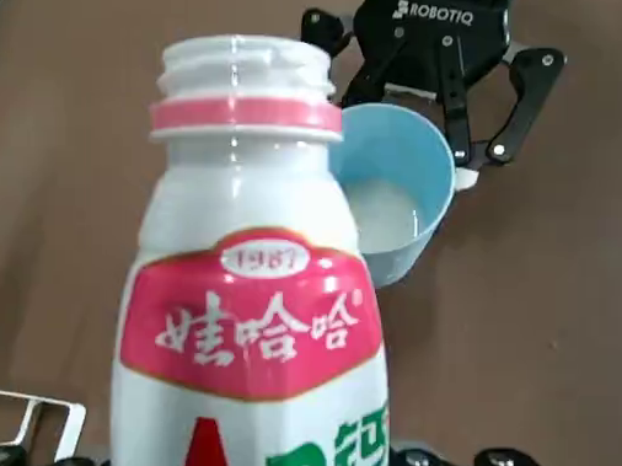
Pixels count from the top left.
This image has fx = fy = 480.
How far is the bottle located at (x=250, y=360) from me, looking through this camera?
Answer: Around 0.081m.
Determine whether point (x=408, y=214) or point (x=247, y=449) is closer to the camera.
Answer: Point (x=247, y=449).
I'm trying to tell which is farther from the camera, point (x=19, y=353) or point (x=264, y=287).
Answer: Point (x=19, y=353).
Point (x=585, y=223) is how far from the camera?
Answer: Around 0.287m.
camera to point (x=363, y=407) distance pls
Answer: Around 0.093m.
